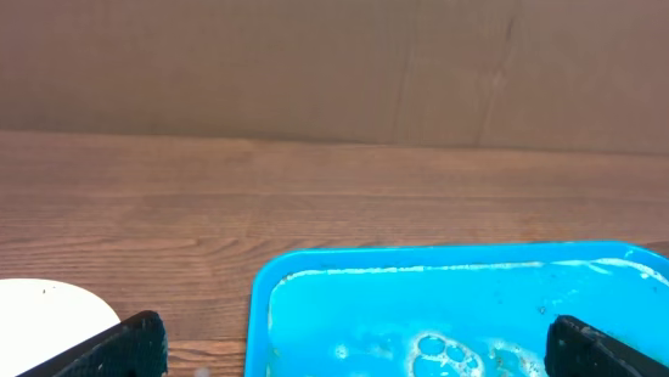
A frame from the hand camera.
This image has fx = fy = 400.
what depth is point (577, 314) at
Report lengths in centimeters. 32.5 centimeters, roughly.
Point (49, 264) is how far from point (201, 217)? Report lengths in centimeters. About 13.4 centimeters, straight-line.
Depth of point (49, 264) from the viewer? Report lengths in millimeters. Close to 349 millimeters.
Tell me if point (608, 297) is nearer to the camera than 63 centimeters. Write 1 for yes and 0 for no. 1
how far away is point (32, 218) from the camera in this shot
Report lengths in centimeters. That's 40.7 centimeters.
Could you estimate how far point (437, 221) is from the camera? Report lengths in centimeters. I'd estimate 44.4 centimeters.
